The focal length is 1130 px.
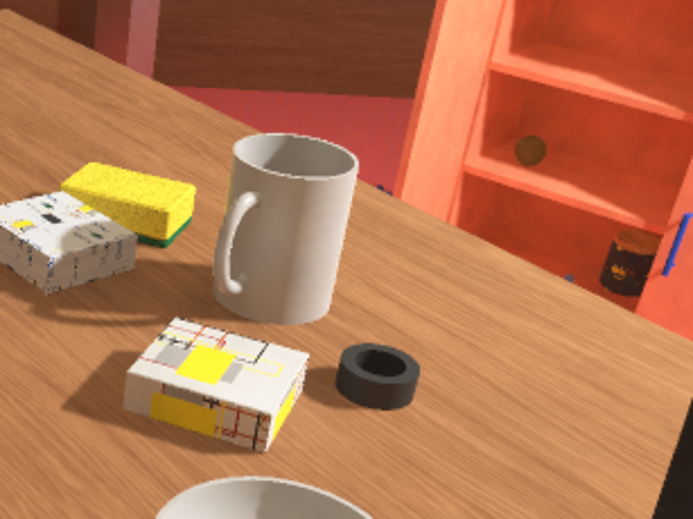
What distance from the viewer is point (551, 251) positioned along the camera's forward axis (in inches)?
96.23

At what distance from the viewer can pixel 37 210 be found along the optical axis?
815 millimetres

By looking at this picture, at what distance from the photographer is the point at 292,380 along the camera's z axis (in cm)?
66.6

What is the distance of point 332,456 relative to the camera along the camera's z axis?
65.0 cm

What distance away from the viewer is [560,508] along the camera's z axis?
0.648m
